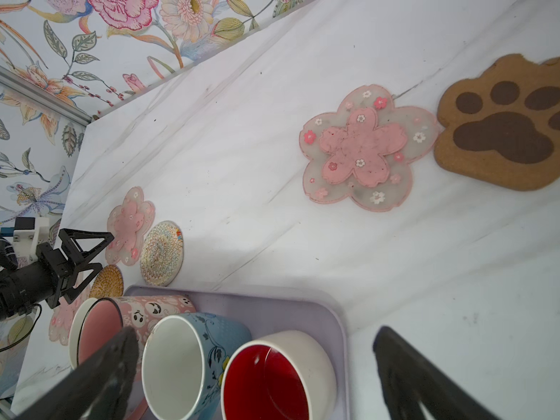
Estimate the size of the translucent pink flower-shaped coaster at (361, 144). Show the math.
True size ≈ 13.9 cm
Edge pixels: (334, 202), (389, 93)
Apparent size = sqrt((389 - 334)^2 + (202 - 93)^2) = 122 px
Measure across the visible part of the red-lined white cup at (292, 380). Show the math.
True size ≈ 10.5 cm
Edge pixels: (223, 380), (335, 380)
Apparent size = 335 - 223 = 112 px
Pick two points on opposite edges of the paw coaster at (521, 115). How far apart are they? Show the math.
True size ≈ 12.3 cm
Edge pixels: (517, 190), (524, 58)
Apparent size = sqrt((524 - 517)^2 + (190 - 58)^2) = 132 px
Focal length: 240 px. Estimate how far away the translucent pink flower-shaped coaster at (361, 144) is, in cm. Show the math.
Distance = focal length * true size / apparent size = 240 * 13.9 / 122 = 27.3 cm
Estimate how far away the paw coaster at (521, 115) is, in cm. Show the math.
Distance = focal length * true size / apparent size = 240 * 12.3 / 132 = 22.4 cm
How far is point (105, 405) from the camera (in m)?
0.079
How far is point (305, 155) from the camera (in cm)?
32.4
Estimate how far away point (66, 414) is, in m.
0.061
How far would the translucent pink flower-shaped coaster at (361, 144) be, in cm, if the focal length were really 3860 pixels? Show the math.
Distance = focal length * true size / apparent size = 3860 * 13.9 / 122 = 439.8 cm
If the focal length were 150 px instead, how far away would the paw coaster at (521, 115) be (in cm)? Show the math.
Distance = focal length * true size / apparent size = 150 * 12.3 / 132 = 14.0 cm
